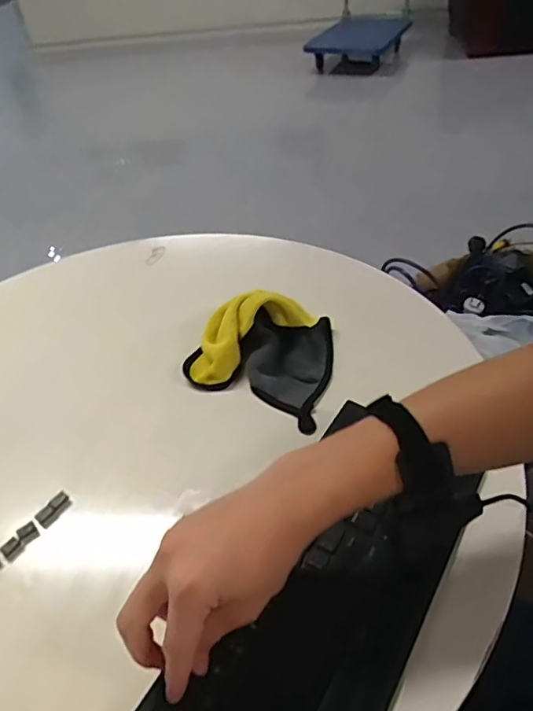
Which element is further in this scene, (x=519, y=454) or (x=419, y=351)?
(x=419, y=351)

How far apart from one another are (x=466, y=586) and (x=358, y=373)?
0.44 metres

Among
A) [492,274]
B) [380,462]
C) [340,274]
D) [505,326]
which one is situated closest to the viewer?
[380,462]

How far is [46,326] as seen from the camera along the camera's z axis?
618 mm

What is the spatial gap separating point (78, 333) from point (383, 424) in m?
0.38

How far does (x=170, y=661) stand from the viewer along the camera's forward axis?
0.36 metres

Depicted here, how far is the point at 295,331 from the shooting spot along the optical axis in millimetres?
627

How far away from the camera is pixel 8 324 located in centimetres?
62.0

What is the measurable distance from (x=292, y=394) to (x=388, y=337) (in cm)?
24.7

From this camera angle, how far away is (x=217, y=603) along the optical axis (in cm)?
35.4

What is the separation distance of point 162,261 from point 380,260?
4.381 ft

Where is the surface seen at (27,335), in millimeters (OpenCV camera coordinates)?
(-269, -23, 617)

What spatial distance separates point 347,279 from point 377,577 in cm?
43.6

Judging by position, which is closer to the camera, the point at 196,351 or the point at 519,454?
the point at 519,454

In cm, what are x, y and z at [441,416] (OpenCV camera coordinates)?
(12.3, 4.3, 38.4)

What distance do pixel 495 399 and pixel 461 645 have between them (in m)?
0.19

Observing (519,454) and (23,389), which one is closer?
(519,454)

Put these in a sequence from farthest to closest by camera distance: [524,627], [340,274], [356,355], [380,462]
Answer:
[356,355]
[340,274]
[524,627]
[380,462]

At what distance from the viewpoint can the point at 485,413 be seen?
0.38 metres

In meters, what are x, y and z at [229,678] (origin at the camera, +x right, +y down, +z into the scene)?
(-0.026, 0.227, 0.386)

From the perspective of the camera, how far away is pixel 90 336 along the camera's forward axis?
617mm

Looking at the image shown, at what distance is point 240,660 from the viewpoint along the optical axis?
1.293ft

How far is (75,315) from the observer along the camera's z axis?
0.62 metres
